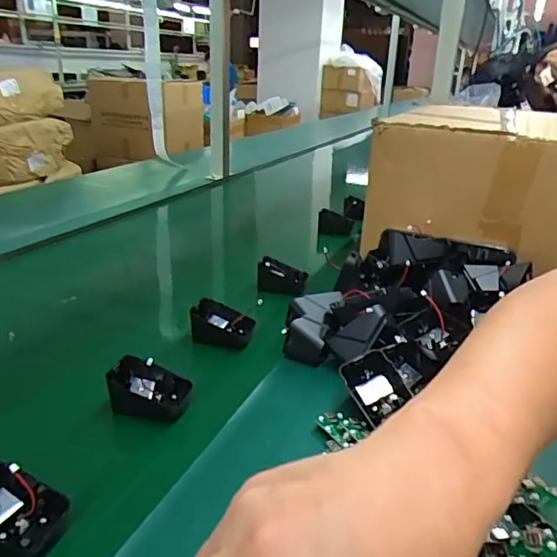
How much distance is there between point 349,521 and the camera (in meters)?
0.161

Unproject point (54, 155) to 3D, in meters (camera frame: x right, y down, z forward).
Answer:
(-0.920, -0.506, 2.097)

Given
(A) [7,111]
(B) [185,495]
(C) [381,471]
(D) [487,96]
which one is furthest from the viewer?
(A) [7,111]

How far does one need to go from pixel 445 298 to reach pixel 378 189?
0.182 m

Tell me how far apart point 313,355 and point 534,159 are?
0.355m

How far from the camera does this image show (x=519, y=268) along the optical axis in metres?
0.562

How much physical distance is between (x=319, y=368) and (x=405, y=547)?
1.139ft

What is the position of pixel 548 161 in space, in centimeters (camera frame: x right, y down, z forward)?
(31.6, -13.7, 59.6)

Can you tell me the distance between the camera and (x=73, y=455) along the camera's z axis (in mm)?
421

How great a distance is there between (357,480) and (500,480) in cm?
5.4

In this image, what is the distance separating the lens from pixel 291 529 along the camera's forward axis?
156 millimetres

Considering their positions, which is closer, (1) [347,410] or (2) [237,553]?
(2) [237,553]

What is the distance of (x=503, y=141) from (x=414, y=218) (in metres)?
0.136

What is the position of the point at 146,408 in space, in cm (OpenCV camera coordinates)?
(-11.1, 10.9, 42.9)

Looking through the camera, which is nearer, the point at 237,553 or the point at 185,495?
the point at 237,553

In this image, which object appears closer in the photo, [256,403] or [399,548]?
[399,548]

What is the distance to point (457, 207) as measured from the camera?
650mm

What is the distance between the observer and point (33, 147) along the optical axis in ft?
6.437

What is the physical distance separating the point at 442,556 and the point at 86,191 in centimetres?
125.5

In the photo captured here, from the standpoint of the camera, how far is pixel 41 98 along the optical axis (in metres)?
1.977

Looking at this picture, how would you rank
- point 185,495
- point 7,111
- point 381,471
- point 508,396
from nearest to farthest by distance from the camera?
1. point 381,471
2. point 508,396
3. point 185,495
4. point 7,111

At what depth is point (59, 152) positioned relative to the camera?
212.6cm

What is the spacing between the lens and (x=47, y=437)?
428 millimetres
